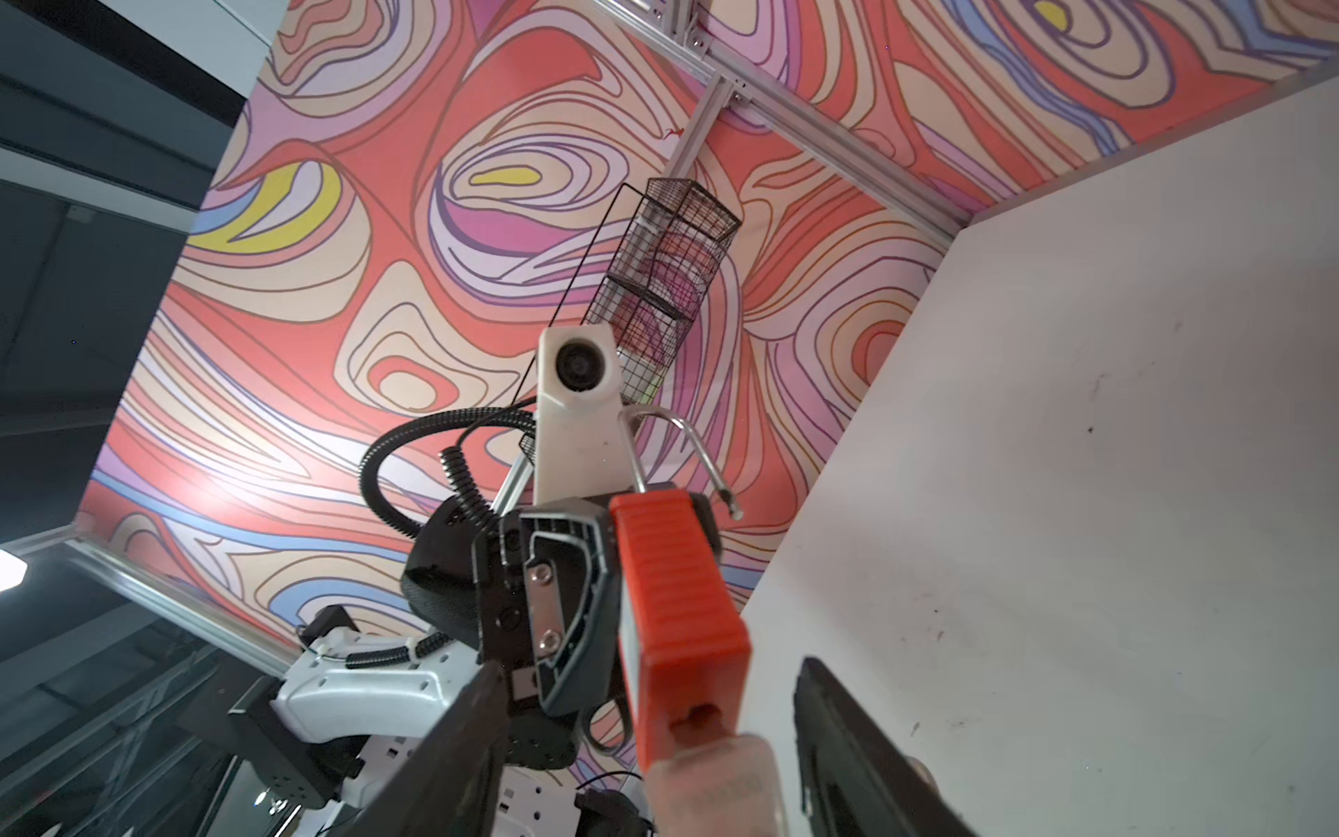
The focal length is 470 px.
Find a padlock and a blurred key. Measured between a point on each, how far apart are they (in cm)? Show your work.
Padlock: at (678, 594), depth ≈ 9.3 cm
Blurred key: at (713, 782), depth ≈ 8.1 cm
Offset in the image plane ≈ 2.7 cm
Depth offset = 9.3 − 8.1 = 1.2 cm
Straight-line distance = √(offset in the image plane² + depth offset²) = √(2.7² + 1.2²) = 3.0 cm
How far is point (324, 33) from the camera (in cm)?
64.3
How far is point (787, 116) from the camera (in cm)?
64.4
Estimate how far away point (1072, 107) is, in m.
0.44
